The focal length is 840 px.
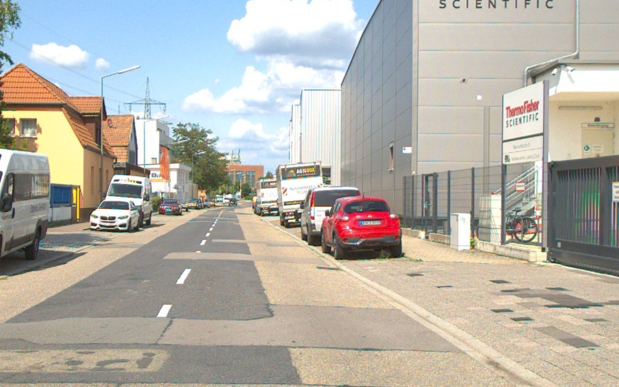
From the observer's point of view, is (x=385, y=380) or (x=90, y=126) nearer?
(x=385, y=380)

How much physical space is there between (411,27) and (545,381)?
26.5 metres

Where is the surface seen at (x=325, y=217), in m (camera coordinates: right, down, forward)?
(0.53, 0.75, 27.90)

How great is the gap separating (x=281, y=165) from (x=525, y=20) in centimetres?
1618

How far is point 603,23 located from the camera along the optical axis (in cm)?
3253

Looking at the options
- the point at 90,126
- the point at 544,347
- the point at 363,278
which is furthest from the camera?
the point at 90,126

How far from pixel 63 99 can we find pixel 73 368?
43.7m

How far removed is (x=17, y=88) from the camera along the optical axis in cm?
4599

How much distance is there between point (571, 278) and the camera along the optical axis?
15.4 m

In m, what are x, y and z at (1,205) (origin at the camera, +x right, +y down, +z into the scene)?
(-6.13, 0.23, 16.27)

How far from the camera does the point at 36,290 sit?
1333 cm

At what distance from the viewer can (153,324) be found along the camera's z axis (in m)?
9.73

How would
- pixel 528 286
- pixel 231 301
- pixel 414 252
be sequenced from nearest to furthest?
pixel 231 301 < pixel 528 286 < pixel 414 252

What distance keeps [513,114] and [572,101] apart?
9681mm

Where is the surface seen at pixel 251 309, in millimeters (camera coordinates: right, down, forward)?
(-790, 1502, 11374)

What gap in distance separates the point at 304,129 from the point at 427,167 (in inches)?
1801

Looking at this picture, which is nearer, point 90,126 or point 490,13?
point 490,13

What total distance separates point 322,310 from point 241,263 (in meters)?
7.66

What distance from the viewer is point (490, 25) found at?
106 ft

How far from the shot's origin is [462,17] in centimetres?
3240

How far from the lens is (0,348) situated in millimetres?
8153

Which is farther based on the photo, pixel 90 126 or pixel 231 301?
pixel 90 126

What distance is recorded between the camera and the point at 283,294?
1315 cm
